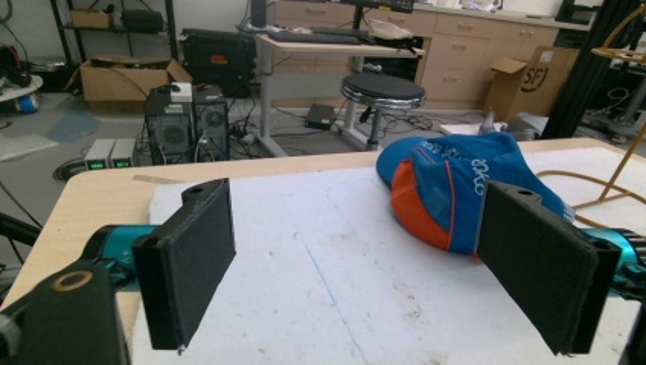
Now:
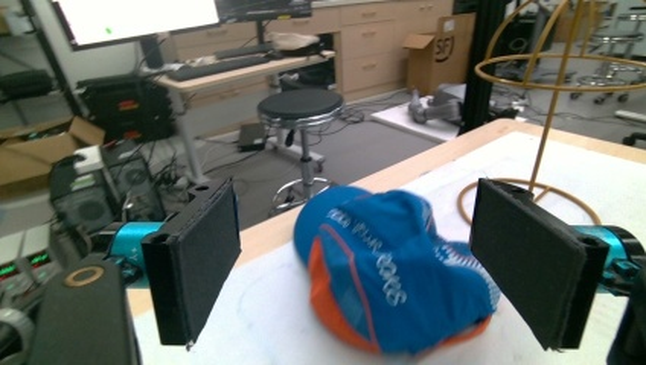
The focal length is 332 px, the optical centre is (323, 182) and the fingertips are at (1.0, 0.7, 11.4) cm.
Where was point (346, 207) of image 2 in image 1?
[438, 139]
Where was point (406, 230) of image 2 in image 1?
[497, 153]
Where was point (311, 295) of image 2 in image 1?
[391, 199]
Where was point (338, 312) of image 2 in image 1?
[420, 206]
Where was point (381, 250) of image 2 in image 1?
[474, 159]
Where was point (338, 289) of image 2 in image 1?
[426, 187]
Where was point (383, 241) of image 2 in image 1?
[473, 157]
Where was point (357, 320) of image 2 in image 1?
[439, 209]
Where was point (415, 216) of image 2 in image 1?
[509, 143]
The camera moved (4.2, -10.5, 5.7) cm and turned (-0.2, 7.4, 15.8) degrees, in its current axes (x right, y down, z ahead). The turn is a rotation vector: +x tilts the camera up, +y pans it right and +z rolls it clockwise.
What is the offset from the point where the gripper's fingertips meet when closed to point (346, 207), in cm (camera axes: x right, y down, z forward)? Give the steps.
Same point in image 1: (438, 139)
Lens distortion: small
With the camera's turn undone = (438, 139) rotated by (0.2, -7.4, -15.8) degrees = (377, 116)
Shift in y = 116 − 207 = -91 px
Pixels from centre = 116 − 182 = -66 px
Depth = (focal length × move down − pixels from centre × move ahead) / shift = (332 × (-10.5) − (-66) × 5.7) / (-91) = (-3486 − (-376.2)) / (-91) = -3109.8 / (-91) = 34.2 cm
Right of the camera = (x − centre x) × depth / focal length = (346 − 323) × 34.2 / 332 = 2.4 cm
Down from the camera = (y − centre y) × depth / focal length = (207 − 182) × 34.2 / 332 = 2.6 cm
From the fingertips = (right, down, depth) − fingertips = (2.4, 2.6, 34.2) − (1.0, 0.7, 11.4) = (1.4, 1.9, 22.8) cm
Would the fingertips close on that exact spot? no
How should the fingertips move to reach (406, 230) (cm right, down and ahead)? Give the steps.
Same point in image 1: (497, 153)
Lens distortion: small
With the camera's turn undone = (497, 153) rotated by (0.2, -7.4, -15.8) degrees = (433, 115)
Shift in y = 115 − 230 = -115 px
Pixels from centre = 115 − 182 = -67 px
Depth = (focal length × move down − pixels from centre × move ahead) / shift = (332 × (-10.5) − (-67) × 5.7) / (-115) = (-3486 − (-381.9)) / (-115) = -3104.1 / (-115) = 27.0 cm
Right of the camera = (x − centre x) × depth / focal length = (406 − 323) × 27.0 / 332 = 6.8 cm
Down from the camera = (y − centre y) × depth / focal length = (230 − 182) × 27.0 / 332 = 3.9 cm
From the fingertips = (right, down, depth) − fingertips = (6.8, 3.9, 27.0) − (1.0, 0.7, 11.4) = (5.8, 3.2, 15.6) cm
Would the fingertips close on that exact spot? no
